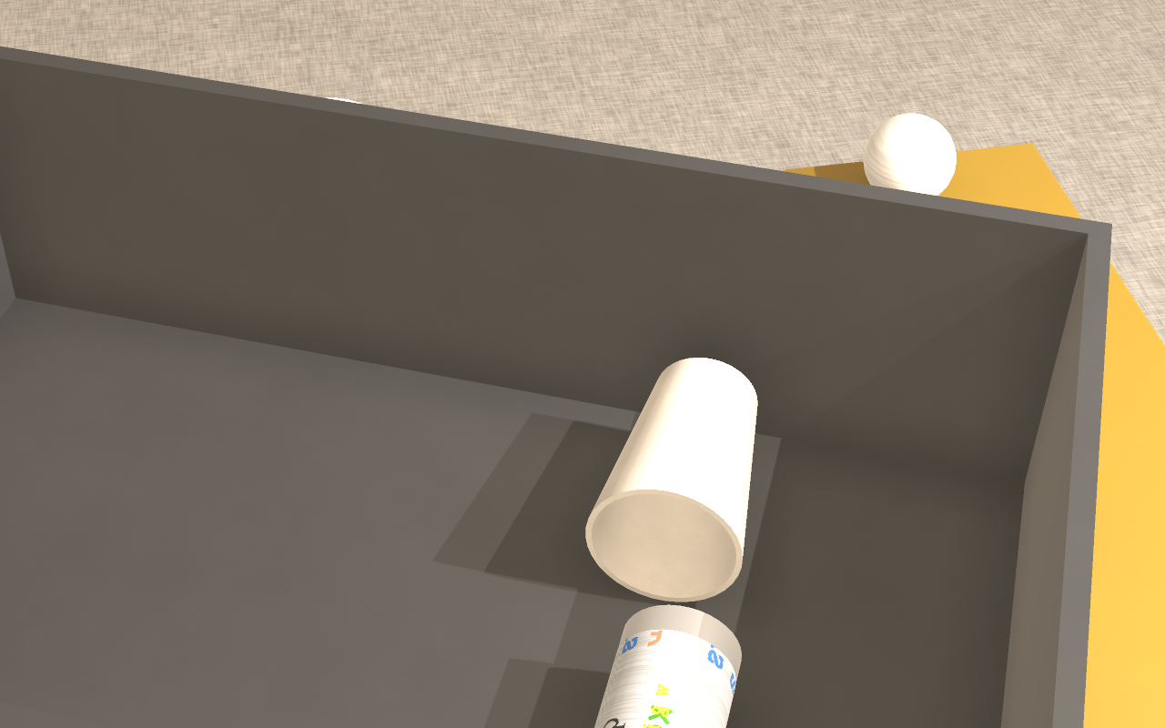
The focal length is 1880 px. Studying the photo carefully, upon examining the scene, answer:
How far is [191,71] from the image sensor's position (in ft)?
8.623

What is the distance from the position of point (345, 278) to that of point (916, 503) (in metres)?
0.327

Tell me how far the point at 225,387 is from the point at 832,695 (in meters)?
0.377

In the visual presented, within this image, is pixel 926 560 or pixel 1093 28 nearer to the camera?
pixel 926 560

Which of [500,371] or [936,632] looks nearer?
[936,632]

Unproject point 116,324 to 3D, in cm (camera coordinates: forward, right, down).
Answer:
(107.4, -26.6, -2.3)

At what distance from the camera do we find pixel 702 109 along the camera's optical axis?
8.481 ft

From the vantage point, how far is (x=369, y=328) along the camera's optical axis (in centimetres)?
103.7

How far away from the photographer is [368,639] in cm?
90.7

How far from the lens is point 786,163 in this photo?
2496 millimetres

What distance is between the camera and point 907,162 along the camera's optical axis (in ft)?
3.735

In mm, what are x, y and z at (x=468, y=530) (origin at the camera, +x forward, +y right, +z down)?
(961, -58, 85)

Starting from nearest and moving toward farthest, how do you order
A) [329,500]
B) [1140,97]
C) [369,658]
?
[369,658] < [329,500] < [1140,97]

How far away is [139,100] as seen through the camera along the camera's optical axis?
0.969 meters

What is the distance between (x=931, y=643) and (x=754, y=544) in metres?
0.103

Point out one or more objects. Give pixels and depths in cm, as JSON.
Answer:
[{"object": "ball", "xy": [910, 155], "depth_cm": 113.8}]

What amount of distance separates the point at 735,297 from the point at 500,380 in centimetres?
15.3

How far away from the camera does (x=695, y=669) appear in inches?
32.65
